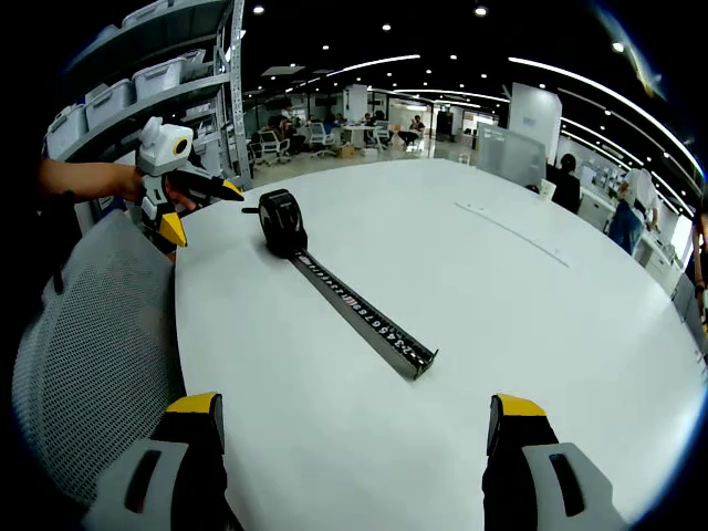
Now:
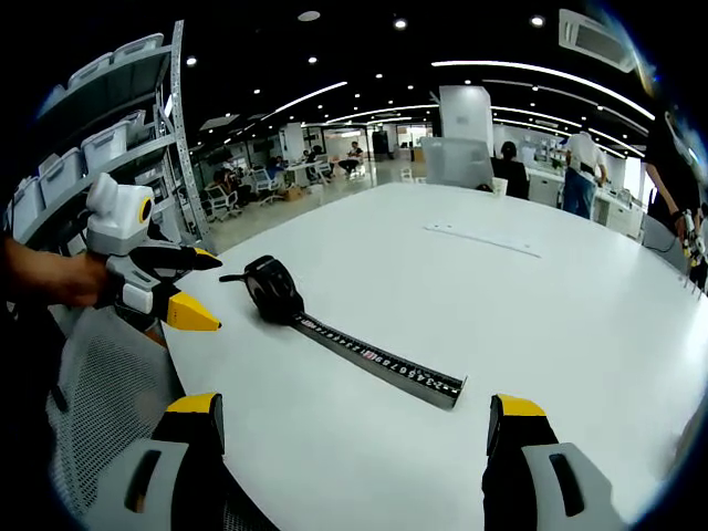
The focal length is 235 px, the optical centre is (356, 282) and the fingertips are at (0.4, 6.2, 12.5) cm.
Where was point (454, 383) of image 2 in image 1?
[423, 353]
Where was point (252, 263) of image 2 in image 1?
[267, 194]
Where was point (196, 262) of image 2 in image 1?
[221, 192]
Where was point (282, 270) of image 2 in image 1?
[292, 203]
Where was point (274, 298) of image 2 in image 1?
[279, 229]
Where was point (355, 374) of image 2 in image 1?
[331, 317]
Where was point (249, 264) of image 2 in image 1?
[263, 194]
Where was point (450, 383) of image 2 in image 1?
[420, 351]
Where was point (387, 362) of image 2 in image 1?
[364, 311]
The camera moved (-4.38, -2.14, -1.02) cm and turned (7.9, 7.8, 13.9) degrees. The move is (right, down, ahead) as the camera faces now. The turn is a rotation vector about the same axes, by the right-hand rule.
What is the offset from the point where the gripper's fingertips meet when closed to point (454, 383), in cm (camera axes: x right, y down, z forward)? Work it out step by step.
In image 1: (423, 353)
Lens distortion: too large to triangulate
Depth by eye ≈ 19.2 cm
Right of the camera ≈ 9.2 cm
Down from the camera ≈ 9.5 cm
Offset = (right, down, depth) - fingertips = (9.2, 9.5, 19.2) - (0.4, 6.2, 12.5) = (8.8, 3.3, 6.7) cm
Between the fingers? no
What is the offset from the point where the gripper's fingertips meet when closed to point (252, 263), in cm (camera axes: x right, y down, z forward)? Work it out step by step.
In image 1: (267, 194)
Lens distortion: too large to triangulate
Depth by eye ≈ 30.3 cm
Right of the camera ≈ -14.4 cm
Down from the camera ≈ -2.6 cm
Offset = (right, down, depth) - fingertips = (-14.4, -2.6, 30.3) - (0.4, 6.2, 12.5) = (-14.8, -8.8, 17.8) cm
Between the fingers? no
